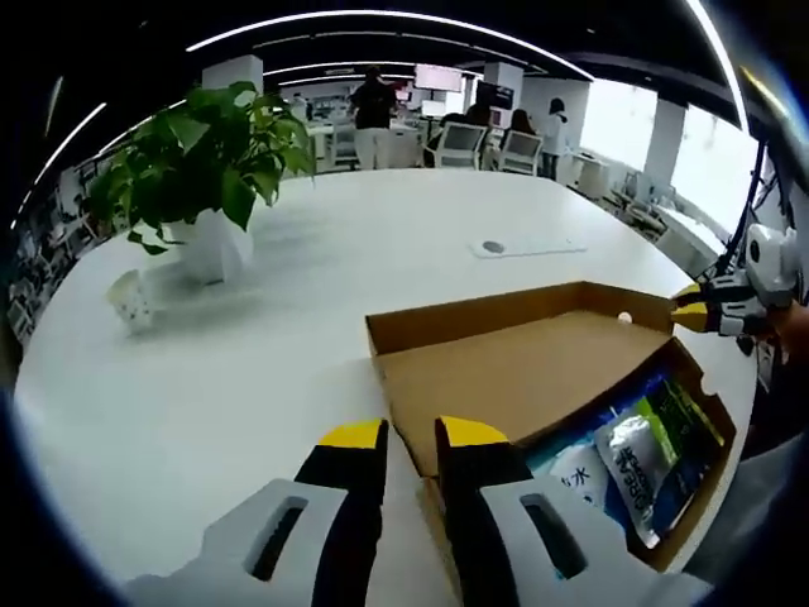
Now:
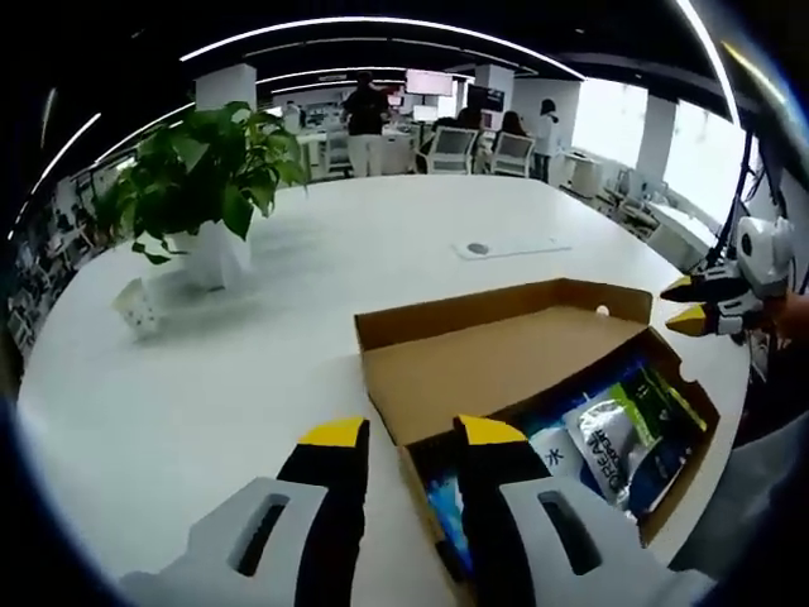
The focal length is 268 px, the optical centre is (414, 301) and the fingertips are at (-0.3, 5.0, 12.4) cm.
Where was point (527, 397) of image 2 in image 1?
[564, 418]
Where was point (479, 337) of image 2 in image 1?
[498, 341]
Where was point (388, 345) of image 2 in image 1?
[404, 350]
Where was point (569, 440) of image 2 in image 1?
[597, 458]
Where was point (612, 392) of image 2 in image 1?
[639, 407]
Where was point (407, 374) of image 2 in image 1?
[423, 379]
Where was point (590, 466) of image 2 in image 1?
[618, 486]
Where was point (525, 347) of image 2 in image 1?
[552, 357]
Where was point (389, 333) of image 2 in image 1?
[405, 336]
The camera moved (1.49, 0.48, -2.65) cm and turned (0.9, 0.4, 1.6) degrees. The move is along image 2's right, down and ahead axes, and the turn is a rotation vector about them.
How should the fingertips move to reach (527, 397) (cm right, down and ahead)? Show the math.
Match in image 1: (564, 418)
Lens distortion: too large to triangulate
Depth ≈ 15.8 cm
Right of the camera ≈ 7.5 cm
Down from the camera ≈ 6.4 cm
Offset = (right, down, depth) - fingertips = (7.5, 6.4, 15.8) - (-0.3, 5.0, 12.4) = (7.8, 1.4, 3.4) cm
Between the fingers? no
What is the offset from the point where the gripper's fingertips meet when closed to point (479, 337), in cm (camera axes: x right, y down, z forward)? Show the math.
Match in image 1: (498, 341)
Lens distortion: too large to triangulate
Depth ≈ 27.7 cm
Right of the camera ≈ 6.9 cm
Down from the camera ≈ 3.8 cm
Offset = (right, down, depth) - fingertips = (6.9, 3.8, 27.7) - (-0.3, 5.0, 12.4) = (7.2, -1.2, 15.3) cm
Between the fingers? no
